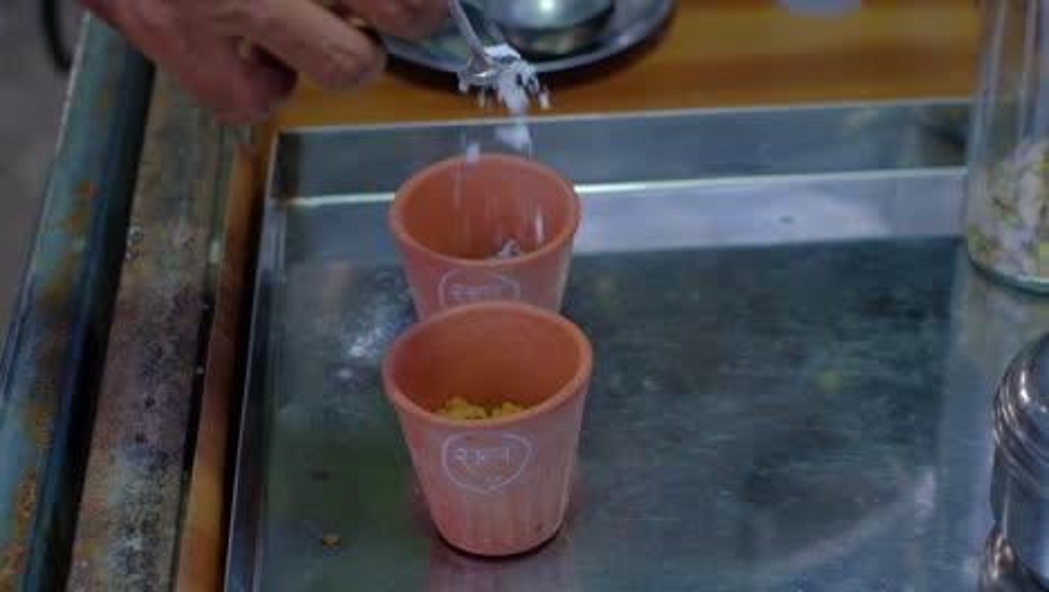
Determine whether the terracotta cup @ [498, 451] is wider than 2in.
Yep.
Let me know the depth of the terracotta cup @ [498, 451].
Close to 34.6in.
